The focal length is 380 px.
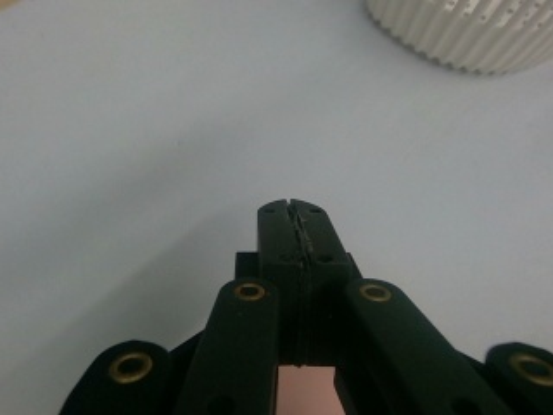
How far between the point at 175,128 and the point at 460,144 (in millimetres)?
139

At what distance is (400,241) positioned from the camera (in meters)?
0.165

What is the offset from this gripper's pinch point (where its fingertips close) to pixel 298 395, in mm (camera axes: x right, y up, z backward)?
(4, -57, -15)

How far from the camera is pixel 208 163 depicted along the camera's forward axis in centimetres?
17.0

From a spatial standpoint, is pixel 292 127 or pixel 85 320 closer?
pixel 85 320

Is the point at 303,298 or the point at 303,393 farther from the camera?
the point at 303,393

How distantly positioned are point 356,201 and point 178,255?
8.1 cm

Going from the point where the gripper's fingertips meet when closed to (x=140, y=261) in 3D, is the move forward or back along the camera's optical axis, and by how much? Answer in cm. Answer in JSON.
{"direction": "forward", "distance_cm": 3.6}

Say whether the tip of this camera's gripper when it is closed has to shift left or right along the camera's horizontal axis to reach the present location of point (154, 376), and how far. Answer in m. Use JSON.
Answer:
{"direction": "left", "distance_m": 0.021}

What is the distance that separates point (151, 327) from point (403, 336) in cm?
10.7

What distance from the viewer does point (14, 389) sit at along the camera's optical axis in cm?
12.7

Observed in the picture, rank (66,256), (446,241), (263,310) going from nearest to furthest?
(263,310), (66,256), (446,241)

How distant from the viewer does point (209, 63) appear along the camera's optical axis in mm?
193

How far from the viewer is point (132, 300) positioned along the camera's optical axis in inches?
5.65

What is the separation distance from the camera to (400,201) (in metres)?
0.173

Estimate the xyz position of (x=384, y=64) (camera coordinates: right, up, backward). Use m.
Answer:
(0.057, 0.076, -0.204)

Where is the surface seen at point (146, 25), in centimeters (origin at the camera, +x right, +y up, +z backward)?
(-7.1, 9.9, -19.9)

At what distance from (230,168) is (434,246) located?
0.314 feet

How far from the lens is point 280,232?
0.092 m

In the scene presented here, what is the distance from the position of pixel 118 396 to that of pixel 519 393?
0.184 ft

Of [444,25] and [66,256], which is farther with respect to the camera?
[444,25]

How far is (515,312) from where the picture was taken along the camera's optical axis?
15.8 centimetres

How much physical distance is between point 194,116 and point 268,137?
37 mm

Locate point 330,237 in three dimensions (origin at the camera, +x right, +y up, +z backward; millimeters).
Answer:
(13, -7, -90)

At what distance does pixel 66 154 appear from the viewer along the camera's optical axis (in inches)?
6.48

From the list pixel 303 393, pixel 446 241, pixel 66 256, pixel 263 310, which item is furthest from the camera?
pixel 446 241

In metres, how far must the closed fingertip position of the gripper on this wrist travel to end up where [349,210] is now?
0.062
